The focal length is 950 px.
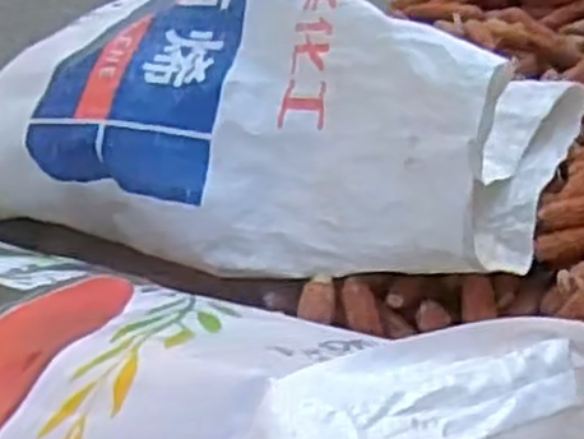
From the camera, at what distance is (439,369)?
46.6 cm

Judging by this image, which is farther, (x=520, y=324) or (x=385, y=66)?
(x=385, y=66)

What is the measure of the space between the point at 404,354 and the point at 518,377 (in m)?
0.063

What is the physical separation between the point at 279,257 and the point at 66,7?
792mm

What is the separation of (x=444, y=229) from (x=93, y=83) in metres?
0.413

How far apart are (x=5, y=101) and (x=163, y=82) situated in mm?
199

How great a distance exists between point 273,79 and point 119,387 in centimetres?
49.8

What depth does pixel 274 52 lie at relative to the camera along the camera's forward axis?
3.068ft

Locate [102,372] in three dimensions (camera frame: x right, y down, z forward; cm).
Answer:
(-9.6, 7.7, 50.1)

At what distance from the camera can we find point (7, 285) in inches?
28.37

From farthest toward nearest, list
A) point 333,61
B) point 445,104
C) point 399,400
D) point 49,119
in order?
1. point 49,119
2. point 333,61
3. point 445,104
4. point 399,400

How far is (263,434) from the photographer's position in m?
0.402

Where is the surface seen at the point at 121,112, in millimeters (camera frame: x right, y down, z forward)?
(-171, -107, 966)

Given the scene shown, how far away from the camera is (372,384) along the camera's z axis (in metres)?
0.435

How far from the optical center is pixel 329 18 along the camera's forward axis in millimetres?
896

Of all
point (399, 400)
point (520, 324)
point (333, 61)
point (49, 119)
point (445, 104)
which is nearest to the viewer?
point (399, 400)

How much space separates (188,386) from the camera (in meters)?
0.459

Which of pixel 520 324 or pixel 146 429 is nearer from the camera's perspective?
pixel 146 429

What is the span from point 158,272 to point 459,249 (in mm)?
440

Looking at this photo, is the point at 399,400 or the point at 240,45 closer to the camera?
the point at 399,400

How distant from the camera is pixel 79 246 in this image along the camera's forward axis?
1.128 m

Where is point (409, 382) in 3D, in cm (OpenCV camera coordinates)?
(5.5, 7.6, 44.6)

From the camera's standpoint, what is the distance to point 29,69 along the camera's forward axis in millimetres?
1098
